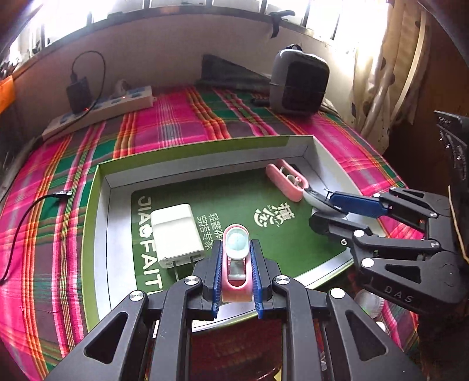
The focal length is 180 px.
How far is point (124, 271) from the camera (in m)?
0.114
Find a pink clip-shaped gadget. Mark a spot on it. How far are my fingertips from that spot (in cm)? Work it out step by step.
Where the fingertips would meet: pixel (234, 246), depth ≈ 13.1 cm
Pink clip-shaped gadget: pixel (289, 180), depth ≈ 17.1 cm
Forward = object depth - fingertip depth = 17.1 - 13.1 = 4.0 cm
Right of the fingertips ≈ 5.4 cm
Down from the fingertips ≈ -5.3 cm
Straight-line distance = √(forward² + right² + down²) = √(4.0² + 5.4² + (-5.3)²) = 8.6 cm
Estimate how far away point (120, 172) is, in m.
0.149
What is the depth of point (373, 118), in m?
0.386
